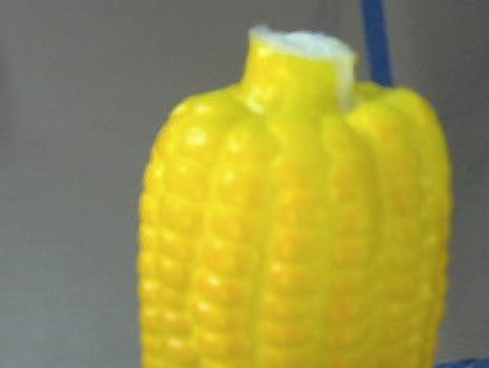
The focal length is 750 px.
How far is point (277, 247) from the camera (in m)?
0.099
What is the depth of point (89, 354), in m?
0.341
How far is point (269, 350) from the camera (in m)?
0.104
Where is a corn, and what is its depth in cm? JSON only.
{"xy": [298, 196], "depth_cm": 9.9}
